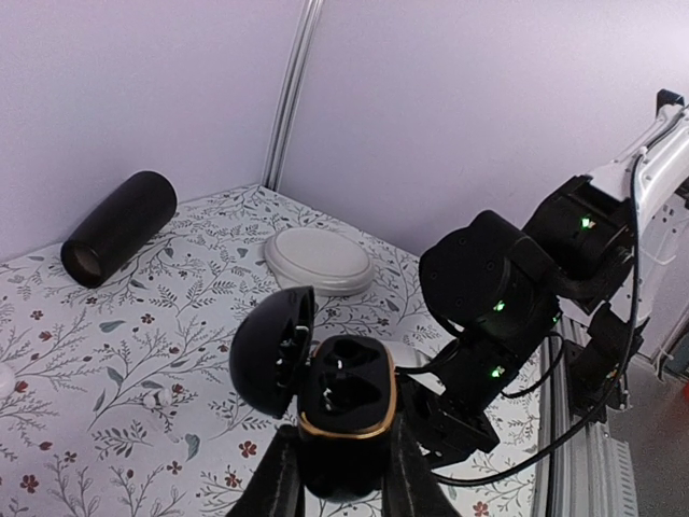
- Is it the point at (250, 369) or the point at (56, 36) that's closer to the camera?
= point at (250, 369)
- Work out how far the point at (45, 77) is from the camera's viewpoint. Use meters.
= 0.326
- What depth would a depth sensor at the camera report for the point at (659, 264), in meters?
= 0.340
